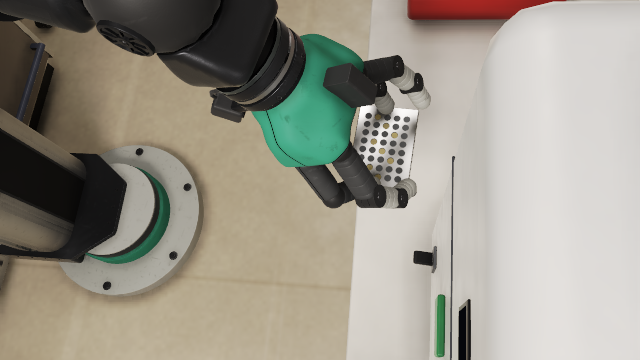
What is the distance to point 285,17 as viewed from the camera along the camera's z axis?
1.848 metres

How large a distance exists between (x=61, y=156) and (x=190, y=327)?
0.604m

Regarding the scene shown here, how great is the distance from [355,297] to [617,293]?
440mm

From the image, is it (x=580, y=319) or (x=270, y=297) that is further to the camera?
(x=270, y=297)

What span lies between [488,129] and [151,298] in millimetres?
1504

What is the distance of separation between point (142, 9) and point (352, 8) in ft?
5.460

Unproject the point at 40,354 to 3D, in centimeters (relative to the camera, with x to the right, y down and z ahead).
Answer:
(-83.2, 51.9, 156.0)

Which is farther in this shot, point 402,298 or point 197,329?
point 197,329

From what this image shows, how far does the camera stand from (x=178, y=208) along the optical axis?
1608 mm

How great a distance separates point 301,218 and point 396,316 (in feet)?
3.307

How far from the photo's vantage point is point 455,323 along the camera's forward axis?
322 mm

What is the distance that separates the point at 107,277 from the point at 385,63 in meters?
1.399

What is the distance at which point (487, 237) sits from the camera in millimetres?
225

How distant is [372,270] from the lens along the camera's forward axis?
2.028 ft

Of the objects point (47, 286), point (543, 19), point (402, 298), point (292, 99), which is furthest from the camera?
point (47, 286)

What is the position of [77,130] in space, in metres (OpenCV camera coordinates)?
(-0.836, -0.171, 1.805)

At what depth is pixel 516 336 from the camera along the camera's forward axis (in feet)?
0.642

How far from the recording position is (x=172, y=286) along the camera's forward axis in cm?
157.6

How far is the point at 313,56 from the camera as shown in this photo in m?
0.339

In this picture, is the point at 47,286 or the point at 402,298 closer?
the point at 402,298

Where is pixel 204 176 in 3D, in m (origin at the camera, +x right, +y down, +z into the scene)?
(-0.371, -0.011, 1.684)

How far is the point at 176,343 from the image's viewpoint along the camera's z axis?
1518 mm

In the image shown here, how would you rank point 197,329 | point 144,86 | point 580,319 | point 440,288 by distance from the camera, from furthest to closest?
1. point 144,86
2. point 197,329
3. point 440,288
4. point 580,319
